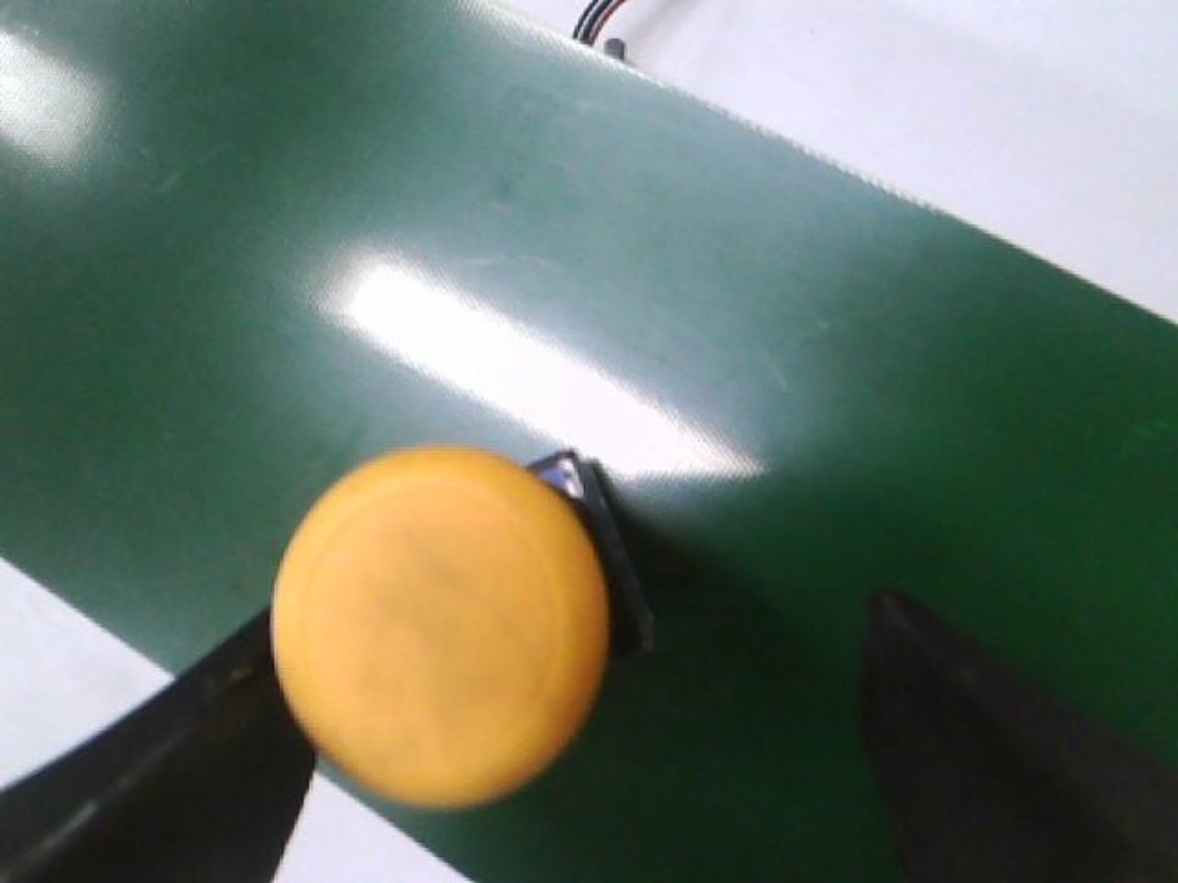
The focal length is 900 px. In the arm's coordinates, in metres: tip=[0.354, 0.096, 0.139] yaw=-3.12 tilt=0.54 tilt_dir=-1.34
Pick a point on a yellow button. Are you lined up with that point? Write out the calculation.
Yellow button: pixel (442, 620)
Spot straight below the gripper: (605, 669)
Offset right in the picture: about -0.011 m
Offset up in the picture: about 0.008 m
Picture right, in the arm's axes = (cos(yaw), sin(yaw)) = (cos(-3.12), sin(-3.12)) = (-1.000, -0.022)
Picture up, in the arm's axes = (-sin(yaw), cos(yaw)) = (0.022, -1.000)
Move = offset right * picture right + offset up * picture up = -0.011 * (-1.000, -0.022) + 0.008 * (0.022, -1.000) = (0.011, -0.008) m
New position = tip + move = (0.354, 0.096) + (0.011, -0.008) = (0.365, 0.088) m
Distance to move = sqrt(0.011^2 + (-0.008)^2) = 0.014 m
Lined up (within 0.02 m)? 0.014 < 0.02, so yes
